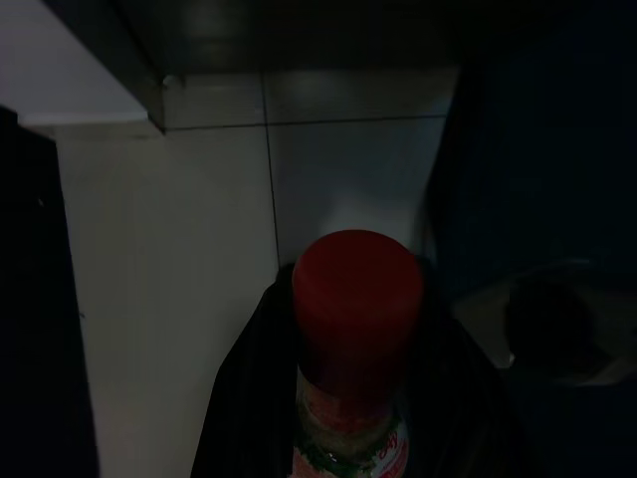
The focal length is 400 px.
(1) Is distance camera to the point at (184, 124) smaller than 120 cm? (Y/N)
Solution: Y
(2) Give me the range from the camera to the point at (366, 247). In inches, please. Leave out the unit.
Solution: 3.2
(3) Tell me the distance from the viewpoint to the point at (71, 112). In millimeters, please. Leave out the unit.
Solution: 503
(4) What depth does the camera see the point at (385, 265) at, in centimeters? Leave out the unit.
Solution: 7.6
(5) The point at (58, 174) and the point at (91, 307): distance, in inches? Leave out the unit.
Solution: 8.5
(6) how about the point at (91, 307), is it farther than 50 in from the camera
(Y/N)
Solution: N
